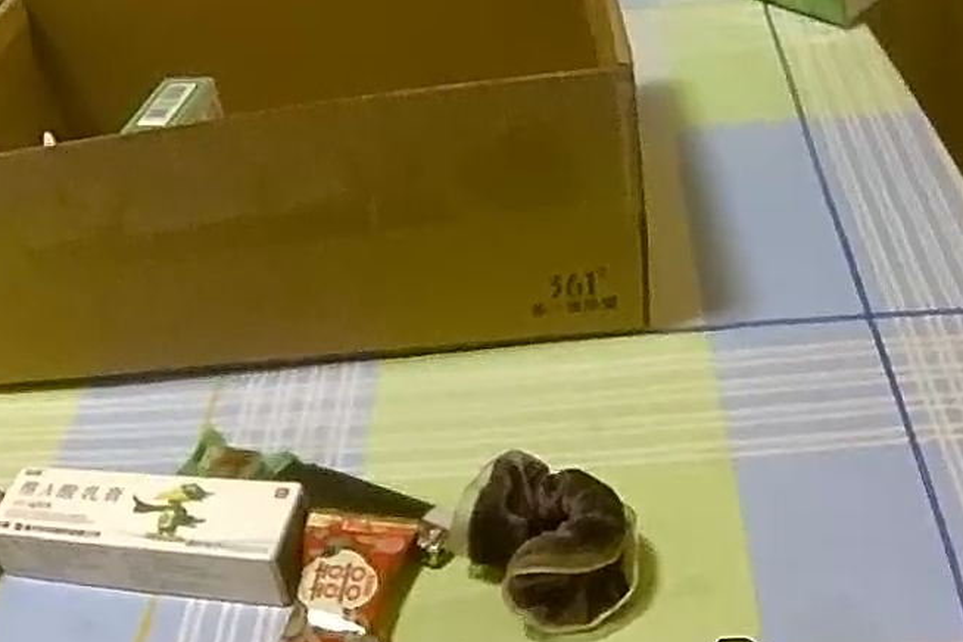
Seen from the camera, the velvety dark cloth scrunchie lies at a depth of 0.370 m.
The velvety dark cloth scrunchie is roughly 0.067 m across.
